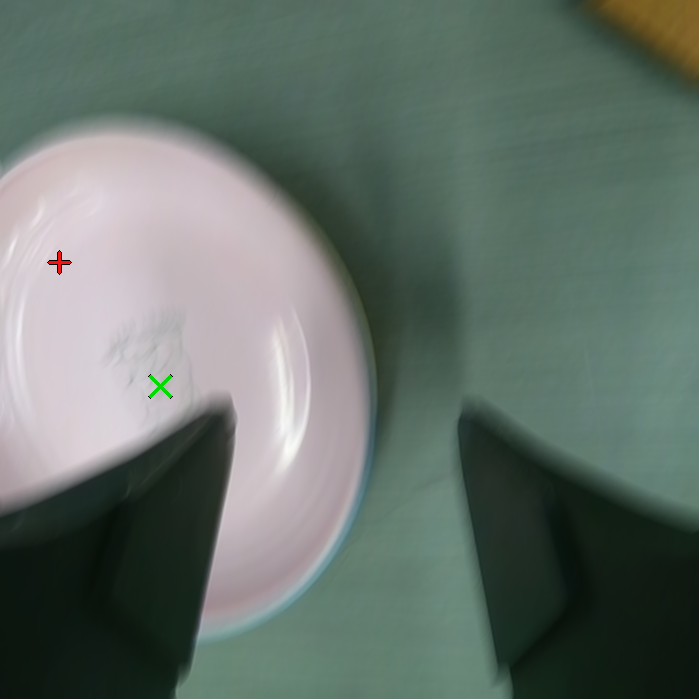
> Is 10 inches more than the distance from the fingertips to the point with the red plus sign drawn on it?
Yes
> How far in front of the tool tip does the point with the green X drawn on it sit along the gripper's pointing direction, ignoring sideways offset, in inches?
The point with the green X drawn on it is 2.3 inches ahead.
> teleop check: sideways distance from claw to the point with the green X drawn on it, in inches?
My estimate is 3.1 inches left.
